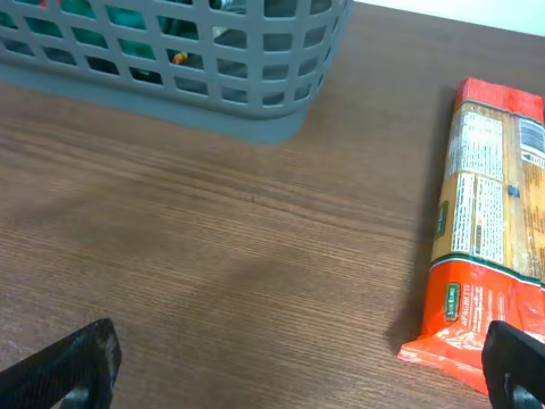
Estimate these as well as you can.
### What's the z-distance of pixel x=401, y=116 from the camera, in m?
Around 0.356 m.

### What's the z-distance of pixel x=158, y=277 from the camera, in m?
Around 0.239 m.

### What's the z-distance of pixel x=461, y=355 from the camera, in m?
Around 0.187 m.

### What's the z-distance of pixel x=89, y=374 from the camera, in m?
Around 0.085 m.

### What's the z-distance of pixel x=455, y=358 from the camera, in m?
Around 0.189 m.

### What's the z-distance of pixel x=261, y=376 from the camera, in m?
Around 0.201 m.

